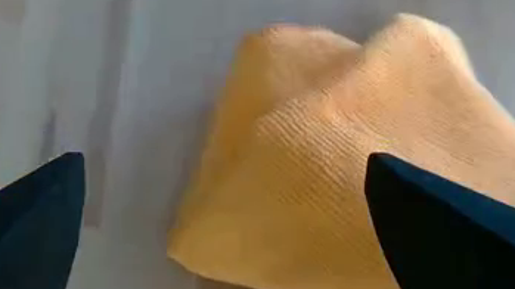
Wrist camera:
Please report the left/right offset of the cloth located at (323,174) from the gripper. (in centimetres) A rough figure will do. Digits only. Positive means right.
+3
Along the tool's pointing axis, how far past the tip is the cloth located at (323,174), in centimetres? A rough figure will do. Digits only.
3
